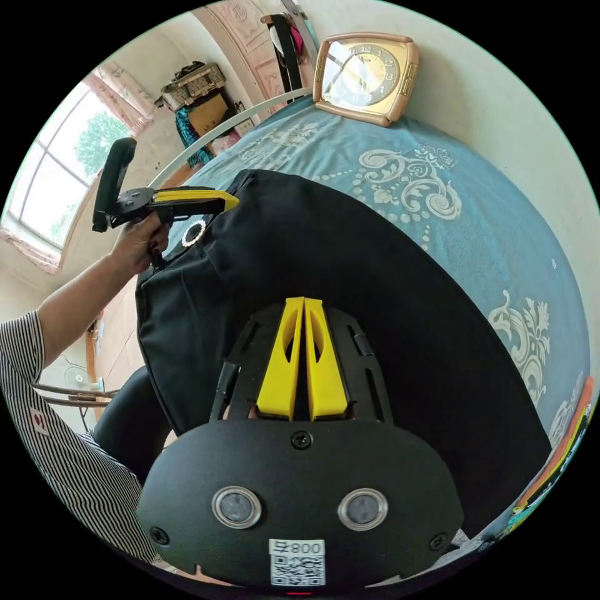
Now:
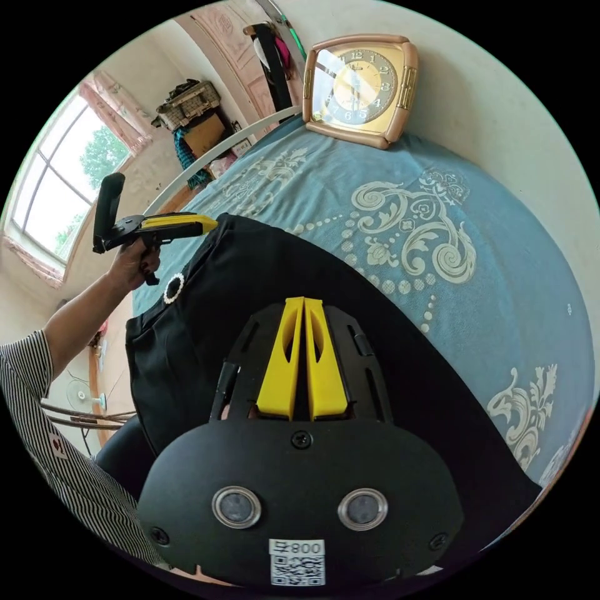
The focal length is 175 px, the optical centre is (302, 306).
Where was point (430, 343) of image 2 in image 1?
[430, 257]
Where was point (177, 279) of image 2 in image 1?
[198, 225]
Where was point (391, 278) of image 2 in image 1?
[394, 212]
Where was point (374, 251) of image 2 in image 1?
[379, 194]
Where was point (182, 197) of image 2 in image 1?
[181, 176]
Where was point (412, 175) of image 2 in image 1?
[409, 146]
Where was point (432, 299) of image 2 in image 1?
[427, 228]
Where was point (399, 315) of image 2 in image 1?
[403, 235]
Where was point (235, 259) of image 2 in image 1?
[260, 199]
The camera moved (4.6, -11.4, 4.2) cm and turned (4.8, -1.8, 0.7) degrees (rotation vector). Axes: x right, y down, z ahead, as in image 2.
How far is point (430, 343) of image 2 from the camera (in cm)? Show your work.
In image 1: (430, 257)
Lens distortion: too large to triangulate
Estimated depth ≈ 19.6 cm
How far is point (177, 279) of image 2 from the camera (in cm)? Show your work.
In image 1: (198, 225)
Lens distortion: too large to triangulate
Estimated depth ≈ 37.6 cm
